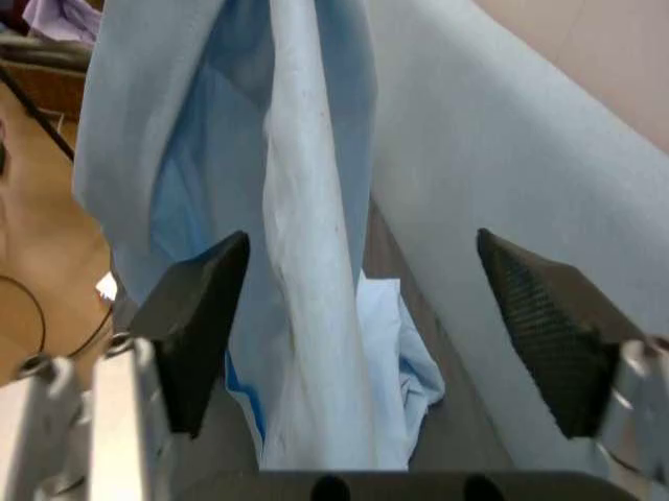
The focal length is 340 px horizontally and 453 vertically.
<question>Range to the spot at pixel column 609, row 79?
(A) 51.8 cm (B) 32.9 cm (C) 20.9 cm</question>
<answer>(A)</answer>
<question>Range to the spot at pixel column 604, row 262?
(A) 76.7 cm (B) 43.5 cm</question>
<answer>(B)</answer>
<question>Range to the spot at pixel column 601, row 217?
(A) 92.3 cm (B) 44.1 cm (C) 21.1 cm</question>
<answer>(B)</answer>
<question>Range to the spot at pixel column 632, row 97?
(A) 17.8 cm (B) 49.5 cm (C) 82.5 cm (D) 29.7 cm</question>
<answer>(B)</answer>
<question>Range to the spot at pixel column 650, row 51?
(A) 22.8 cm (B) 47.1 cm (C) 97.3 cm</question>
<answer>(B)</answer>
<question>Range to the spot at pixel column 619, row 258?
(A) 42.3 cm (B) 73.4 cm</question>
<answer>(A)</answer>
